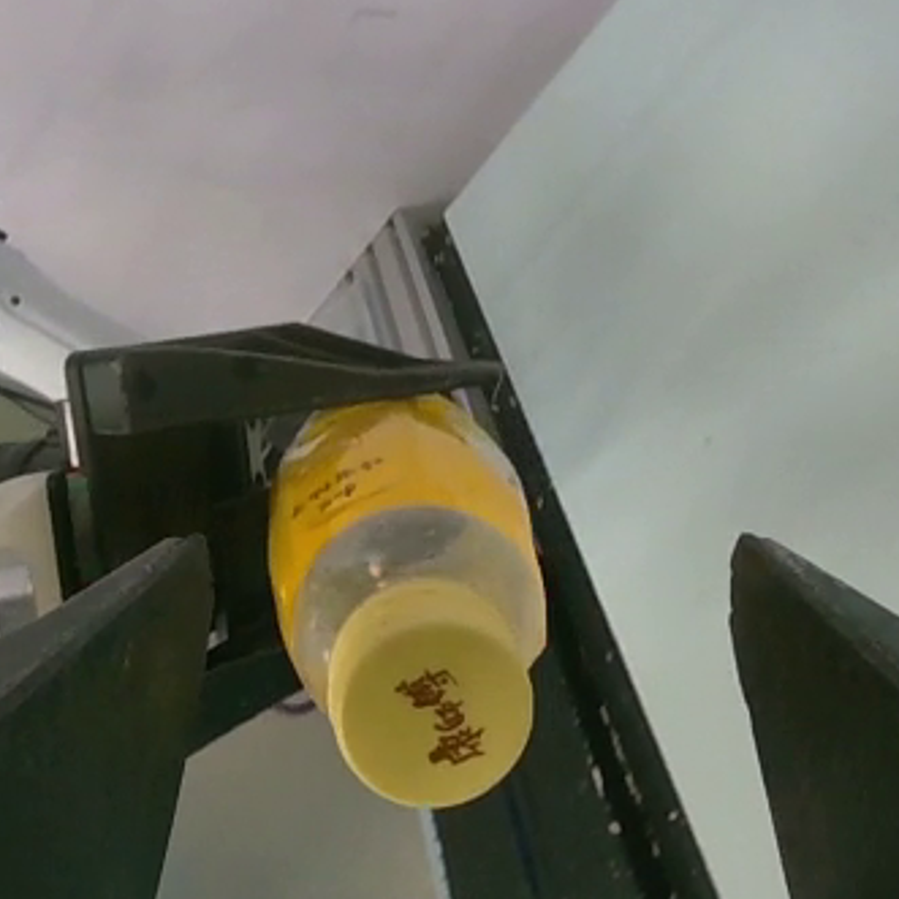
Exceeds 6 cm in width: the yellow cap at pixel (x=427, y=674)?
no
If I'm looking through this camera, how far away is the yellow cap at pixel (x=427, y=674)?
16.1 cm
